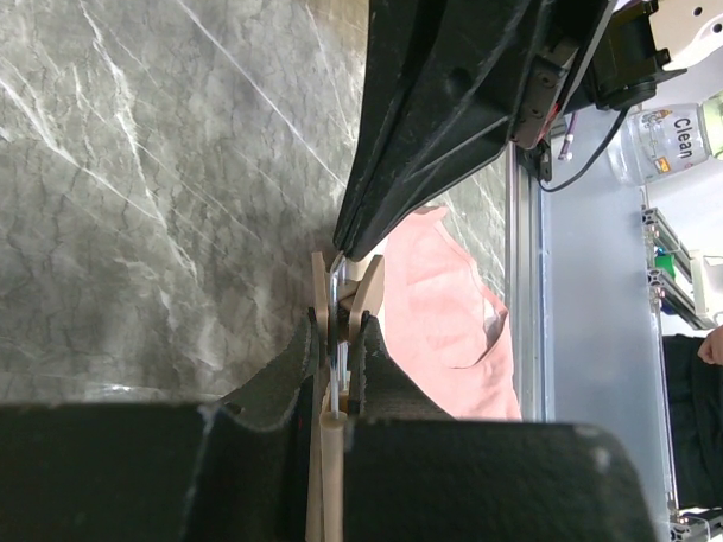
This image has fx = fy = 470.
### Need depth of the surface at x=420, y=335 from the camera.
34 cm

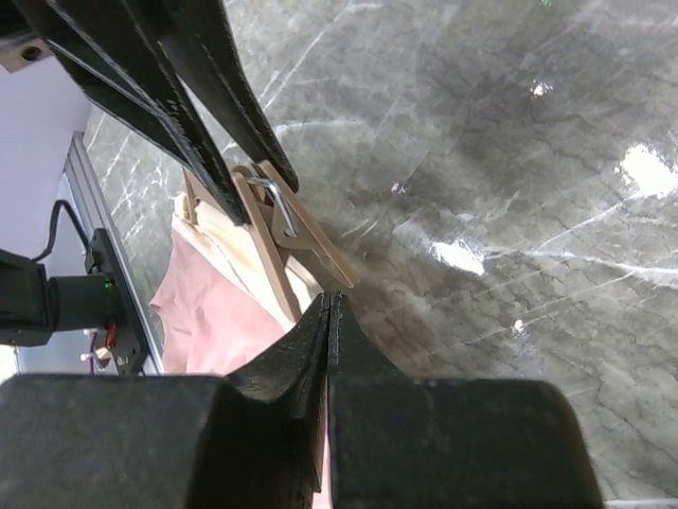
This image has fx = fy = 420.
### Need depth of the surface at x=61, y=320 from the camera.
44 cm

